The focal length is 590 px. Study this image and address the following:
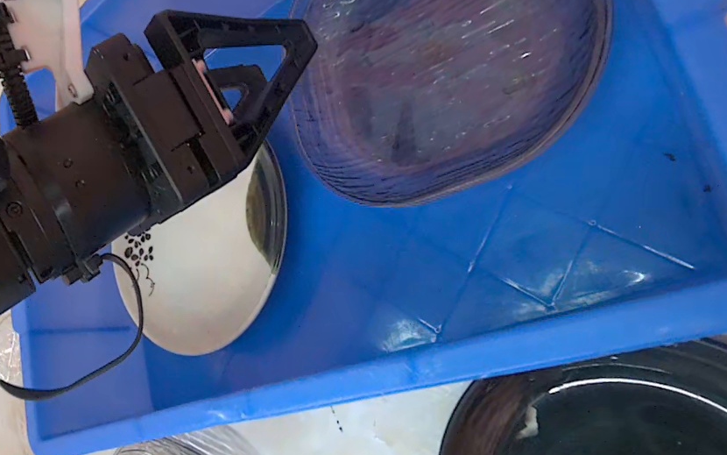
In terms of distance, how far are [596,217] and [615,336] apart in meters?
0.103

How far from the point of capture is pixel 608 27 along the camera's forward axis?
261 mm

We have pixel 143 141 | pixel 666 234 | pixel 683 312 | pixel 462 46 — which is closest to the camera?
pixel 683 312

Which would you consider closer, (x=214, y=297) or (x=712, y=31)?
(x=712, y=31)

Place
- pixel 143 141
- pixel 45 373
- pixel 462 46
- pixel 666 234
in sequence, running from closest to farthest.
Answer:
1. pixel 143 141
2. pixel 666 234
3. pixel 462 46
4. pixel 45 373

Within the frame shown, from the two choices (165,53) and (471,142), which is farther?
(471,142)

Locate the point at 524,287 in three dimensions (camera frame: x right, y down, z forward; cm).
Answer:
(6.6, 2.5, 29.5)

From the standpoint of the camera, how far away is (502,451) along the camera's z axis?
0.289 meters

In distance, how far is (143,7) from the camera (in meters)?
0.335

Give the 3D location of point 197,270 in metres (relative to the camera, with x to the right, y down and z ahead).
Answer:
(-0.111, 0.027, 0.379)

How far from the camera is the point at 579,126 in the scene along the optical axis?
0.955 ft

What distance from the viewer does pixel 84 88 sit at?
21.6 cm

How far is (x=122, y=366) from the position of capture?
384 millimetres

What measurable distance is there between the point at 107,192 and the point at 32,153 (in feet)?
0.102

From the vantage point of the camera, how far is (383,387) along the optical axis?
22.0 cm

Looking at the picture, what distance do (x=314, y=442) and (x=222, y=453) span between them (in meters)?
0.073

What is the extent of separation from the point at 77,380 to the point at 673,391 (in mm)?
311

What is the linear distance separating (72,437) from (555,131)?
10.97 inches

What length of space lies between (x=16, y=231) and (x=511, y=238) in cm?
21.7

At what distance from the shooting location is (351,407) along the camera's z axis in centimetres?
33.4

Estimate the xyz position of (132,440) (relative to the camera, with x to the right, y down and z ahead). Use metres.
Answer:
(-0.117, 0.102, 0.279)

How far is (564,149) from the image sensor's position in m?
0.293
